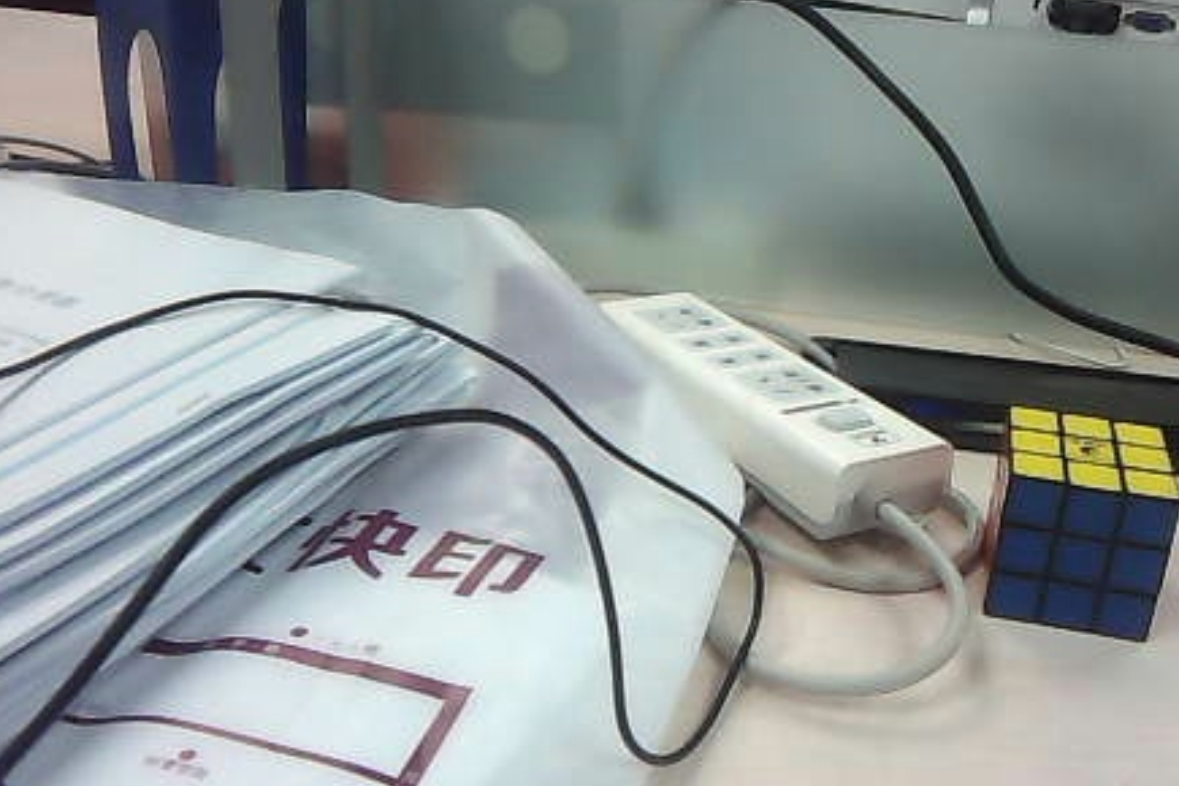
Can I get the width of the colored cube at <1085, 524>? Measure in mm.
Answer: 57
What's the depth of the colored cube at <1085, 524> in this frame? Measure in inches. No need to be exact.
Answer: 16
